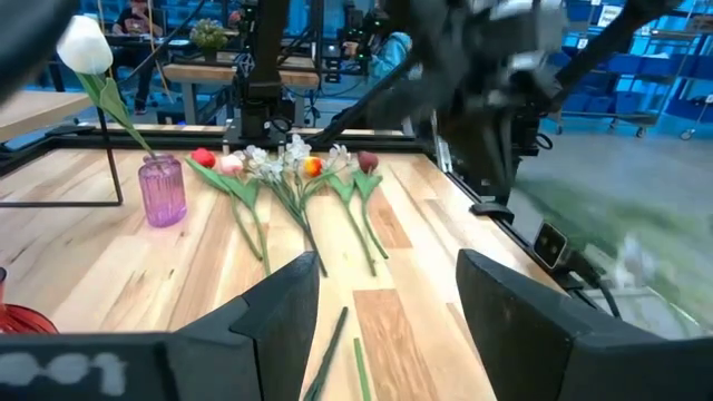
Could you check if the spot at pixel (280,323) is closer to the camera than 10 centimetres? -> Yep
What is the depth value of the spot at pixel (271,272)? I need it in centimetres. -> Roughly 38.5 centimetres
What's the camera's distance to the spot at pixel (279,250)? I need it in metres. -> Roughly 0.423 metres
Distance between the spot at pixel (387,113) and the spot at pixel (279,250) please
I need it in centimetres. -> Roughly 23.1 centimetres
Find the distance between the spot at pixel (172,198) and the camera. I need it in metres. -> Roughly 0.444 metres
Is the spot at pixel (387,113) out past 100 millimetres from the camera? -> Yep
